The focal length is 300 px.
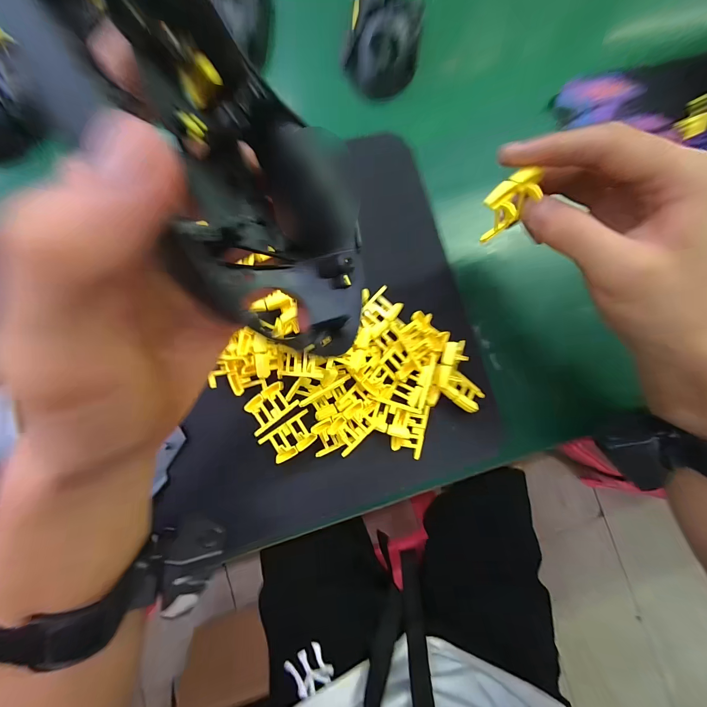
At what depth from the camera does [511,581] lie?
452 mm

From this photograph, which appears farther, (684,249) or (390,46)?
(390,46)

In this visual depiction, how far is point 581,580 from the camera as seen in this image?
110.7 centimetres

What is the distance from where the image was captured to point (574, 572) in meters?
1.120

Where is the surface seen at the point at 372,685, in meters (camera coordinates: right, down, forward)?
(0.021, 0.363, 0.330)

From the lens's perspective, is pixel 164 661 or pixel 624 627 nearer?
pixel 164 661

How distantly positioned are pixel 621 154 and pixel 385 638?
1.606 ft

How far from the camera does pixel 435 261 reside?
269mm

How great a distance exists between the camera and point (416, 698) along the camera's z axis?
0.321m

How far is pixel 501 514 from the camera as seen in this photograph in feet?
1.592

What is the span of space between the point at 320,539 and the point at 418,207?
0.408 m

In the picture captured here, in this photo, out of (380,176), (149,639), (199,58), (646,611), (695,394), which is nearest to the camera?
(199,58)

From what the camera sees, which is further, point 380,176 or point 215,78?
point 380,176

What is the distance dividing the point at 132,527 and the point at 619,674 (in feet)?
5.515

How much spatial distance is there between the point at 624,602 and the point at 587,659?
0.266 meters

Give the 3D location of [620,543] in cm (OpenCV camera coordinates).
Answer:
(90.2, 64.2, 101.9)

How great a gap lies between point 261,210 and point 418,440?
202mm

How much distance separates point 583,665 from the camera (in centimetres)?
108.3

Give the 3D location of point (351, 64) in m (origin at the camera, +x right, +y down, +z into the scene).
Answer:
(-0.001, -0.266, 0.277)

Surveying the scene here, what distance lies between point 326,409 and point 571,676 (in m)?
1.616

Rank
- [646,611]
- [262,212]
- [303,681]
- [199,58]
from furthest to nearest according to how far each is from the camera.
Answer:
[646,611] > [303,681] > [262,212] > [199,58]

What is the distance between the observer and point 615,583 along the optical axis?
105.1 cm

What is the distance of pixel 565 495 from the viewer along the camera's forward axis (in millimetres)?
1105
